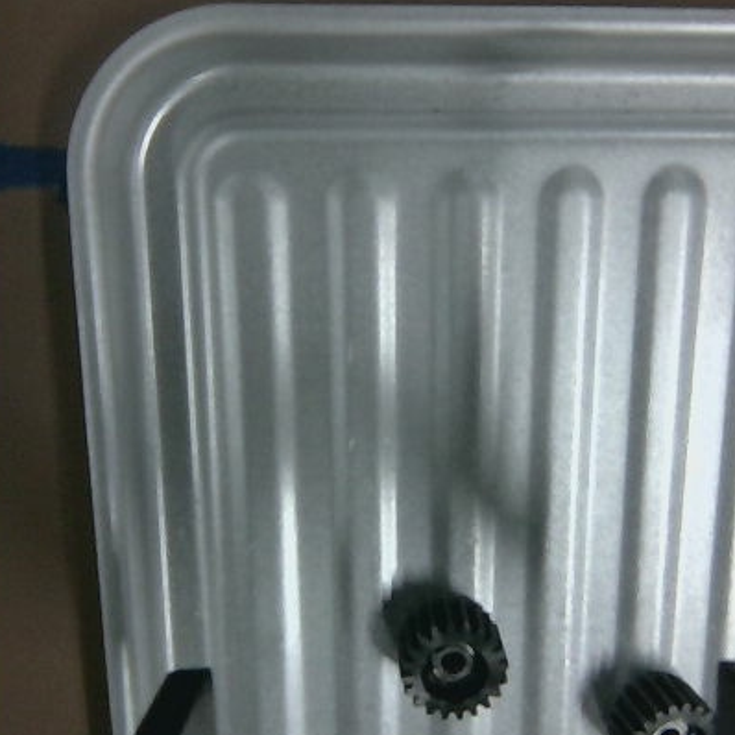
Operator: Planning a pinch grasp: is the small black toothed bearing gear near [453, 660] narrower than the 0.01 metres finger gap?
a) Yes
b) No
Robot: b
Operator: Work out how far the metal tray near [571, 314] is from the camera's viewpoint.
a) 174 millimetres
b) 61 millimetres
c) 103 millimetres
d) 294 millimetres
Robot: a
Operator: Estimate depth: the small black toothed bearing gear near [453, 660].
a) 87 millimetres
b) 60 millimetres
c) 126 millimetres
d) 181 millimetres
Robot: d
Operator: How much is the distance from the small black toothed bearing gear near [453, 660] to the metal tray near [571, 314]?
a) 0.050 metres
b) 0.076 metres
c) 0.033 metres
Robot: b
